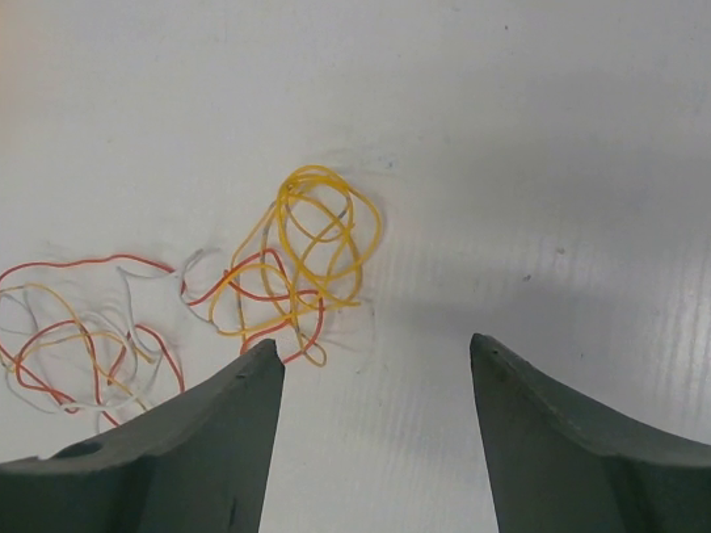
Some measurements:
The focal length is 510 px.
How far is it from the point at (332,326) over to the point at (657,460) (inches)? 7.4 inches
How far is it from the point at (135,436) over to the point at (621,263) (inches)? 6.7 inches
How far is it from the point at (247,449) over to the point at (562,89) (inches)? 6.7 inches
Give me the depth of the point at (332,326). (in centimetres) 24.0 centimetres
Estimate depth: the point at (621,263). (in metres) 0.183 metres
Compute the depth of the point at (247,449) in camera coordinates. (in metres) 0.108 metres
